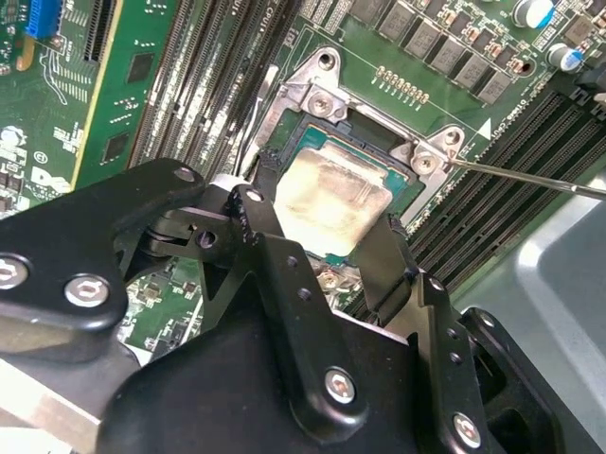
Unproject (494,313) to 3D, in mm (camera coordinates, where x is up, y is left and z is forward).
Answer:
(-41, -89, 171)

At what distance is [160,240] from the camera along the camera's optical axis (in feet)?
0.32

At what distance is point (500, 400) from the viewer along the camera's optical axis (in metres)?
0.09

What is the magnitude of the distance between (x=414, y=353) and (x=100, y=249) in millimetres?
72

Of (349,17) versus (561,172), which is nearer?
(349,17)

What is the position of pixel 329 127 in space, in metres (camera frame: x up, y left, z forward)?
(0.036, -0.011, 0.139)

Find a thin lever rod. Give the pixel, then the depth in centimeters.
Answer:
(530, 179), 10.9 centimeters

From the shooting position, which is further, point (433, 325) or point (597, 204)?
point (597, 204)

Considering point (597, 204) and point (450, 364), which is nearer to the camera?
point (450, 364)

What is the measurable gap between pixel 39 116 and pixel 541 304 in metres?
0.21

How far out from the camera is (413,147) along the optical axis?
0.14m

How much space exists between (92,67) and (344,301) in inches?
5.86

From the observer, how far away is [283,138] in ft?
0.47

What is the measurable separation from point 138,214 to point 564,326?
15.4 cm

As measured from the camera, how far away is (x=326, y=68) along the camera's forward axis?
0.13m

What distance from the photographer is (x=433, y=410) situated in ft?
0.22

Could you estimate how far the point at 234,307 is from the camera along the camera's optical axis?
93 mm

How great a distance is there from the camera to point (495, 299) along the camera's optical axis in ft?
0.57
